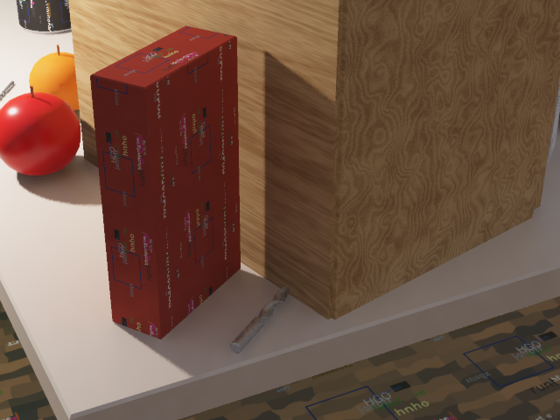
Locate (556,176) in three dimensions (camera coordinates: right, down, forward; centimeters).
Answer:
(23.4, -2.8, 86.9)

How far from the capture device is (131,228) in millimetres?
635

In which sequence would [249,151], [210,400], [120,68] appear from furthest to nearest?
[249,151]
[210,400]
[120,68]

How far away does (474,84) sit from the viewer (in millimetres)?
690

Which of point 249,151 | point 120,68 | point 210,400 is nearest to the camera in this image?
point 120,68

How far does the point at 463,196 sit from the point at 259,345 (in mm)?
187

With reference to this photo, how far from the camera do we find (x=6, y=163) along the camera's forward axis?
0.84 m

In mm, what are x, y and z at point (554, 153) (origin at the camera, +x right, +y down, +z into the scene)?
(242, -50, 907)

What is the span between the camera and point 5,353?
2.15 m

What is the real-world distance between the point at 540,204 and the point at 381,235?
0.19 metres

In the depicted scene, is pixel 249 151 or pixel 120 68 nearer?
pixel 120 68

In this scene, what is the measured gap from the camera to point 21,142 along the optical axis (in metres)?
0.82

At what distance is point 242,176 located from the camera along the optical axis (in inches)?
28.01

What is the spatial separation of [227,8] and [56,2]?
53.4 centimetres

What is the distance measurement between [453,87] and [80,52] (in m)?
0.32

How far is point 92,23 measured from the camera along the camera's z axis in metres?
0.81

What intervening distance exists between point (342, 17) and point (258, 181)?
6.02 inches

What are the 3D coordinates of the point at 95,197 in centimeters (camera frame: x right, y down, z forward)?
(-14.9, -1.0, 83.3)

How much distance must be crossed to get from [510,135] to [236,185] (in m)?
0.20

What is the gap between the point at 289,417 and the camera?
198.2 centimetres

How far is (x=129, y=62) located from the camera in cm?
61.3

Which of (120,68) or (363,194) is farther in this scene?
(363,194)
